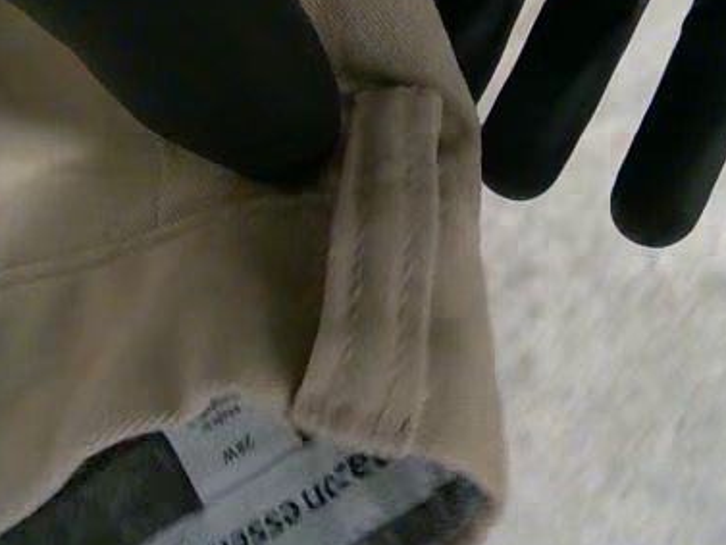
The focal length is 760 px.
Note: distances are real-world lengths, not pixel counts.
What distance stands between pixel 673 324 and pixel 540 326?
0.12 m

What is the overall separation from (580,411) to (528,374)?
2.19 inches

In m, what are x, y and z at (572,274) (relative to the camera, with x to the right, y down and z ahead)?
(0.194, 0.002, 0.690)

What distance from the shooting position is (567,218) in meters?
0.69

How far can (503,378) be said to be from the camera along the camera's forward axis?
2.289 feet

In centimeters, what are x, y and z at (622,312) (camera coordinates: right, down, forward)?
(23.5, 3.7, 67.5)

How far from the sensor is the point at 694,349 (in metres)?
0.66

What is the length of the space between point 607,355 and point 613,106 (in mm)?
232

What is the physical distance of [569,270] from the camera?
691mm

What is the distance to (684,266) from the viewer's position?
664 mm

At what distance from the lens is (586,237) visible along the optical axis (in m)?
0.69

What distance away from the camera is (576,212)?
0.69m

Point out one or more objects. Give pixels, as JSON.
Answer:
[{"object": "label", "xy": [272, 532]}]

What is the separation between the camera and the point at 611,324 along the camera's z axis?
2.220ft

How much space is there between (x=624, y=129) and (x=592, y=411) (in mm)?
261
